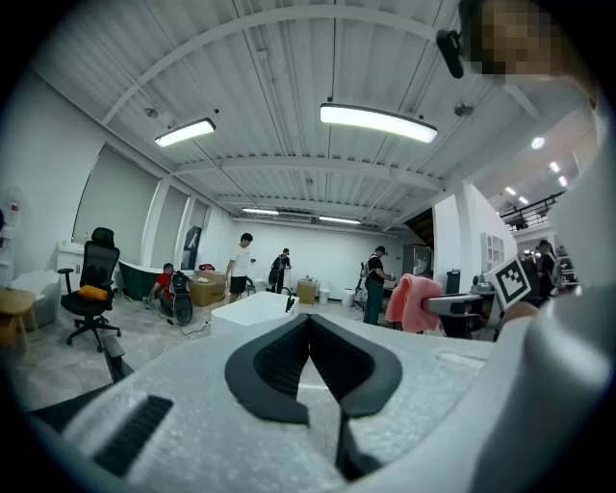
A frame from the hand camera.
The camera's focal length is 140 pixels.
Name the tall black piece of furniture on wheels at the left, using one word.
Chair

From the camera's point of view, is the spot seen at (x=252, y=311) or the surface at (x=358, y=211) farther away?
The surface at (x=358, y=211).

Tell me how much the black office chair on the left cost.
Can't tell from the photo.

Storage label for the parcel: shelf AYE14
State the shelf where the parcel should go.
The parcel should go on shelf AYE14.

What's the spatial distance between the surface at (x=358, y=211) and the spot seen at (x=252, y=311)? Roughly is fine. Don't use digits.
Three hundred thirty-four centimetres.

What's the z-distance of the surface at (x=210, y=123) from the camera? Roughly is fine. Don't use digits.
One hundred nineteen centimetres.

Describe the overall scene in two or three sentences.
A wide fisheye view shows a bright, white-walled indoor workspace with long ceiling lights. Several people are standing or crouching around the room among chairs, boxes and equipment. A gripper with dark jaws fills the foreground.

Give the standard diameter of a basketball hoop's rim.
A standard basketball rim is 18 inches (about 46 cm) in diameter.

